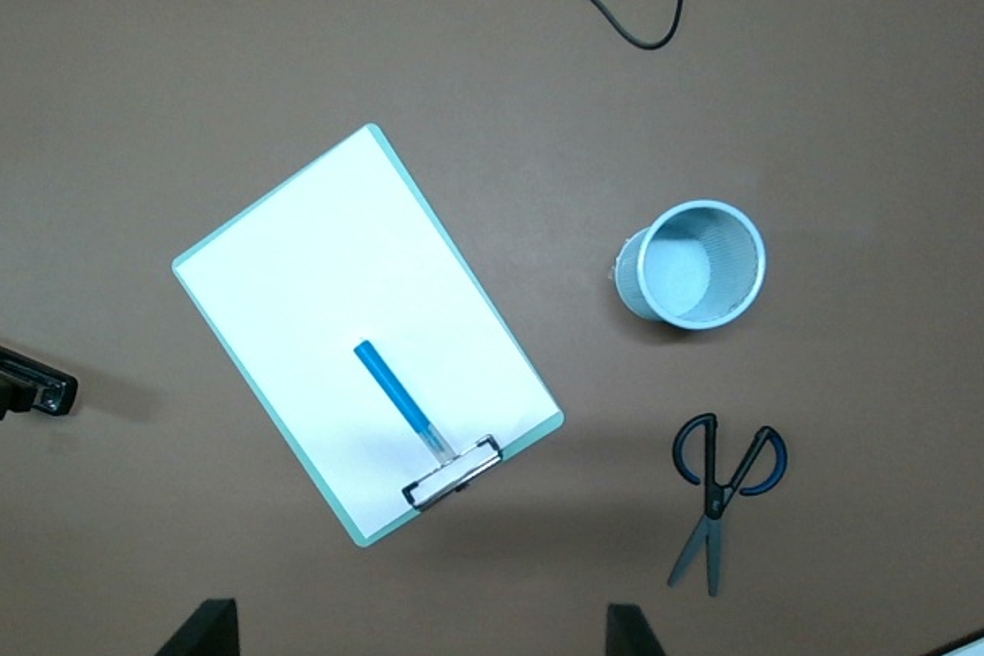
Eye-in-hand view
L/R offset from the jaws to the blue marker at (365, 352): left 7 cm
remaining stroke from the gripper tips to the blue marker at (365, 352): 39 cm
